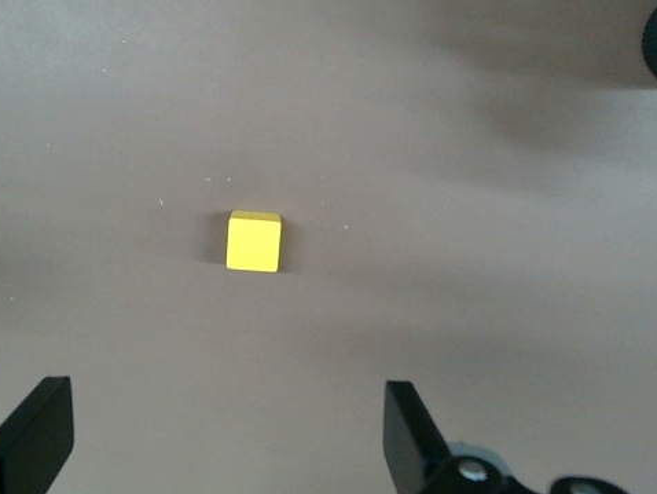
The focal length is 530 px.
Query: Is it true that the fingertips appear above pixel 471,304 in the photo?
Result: no
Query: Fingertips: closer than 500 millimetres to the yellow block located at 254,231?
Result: yes
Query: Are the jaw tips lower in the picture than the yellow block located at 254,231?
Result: yes
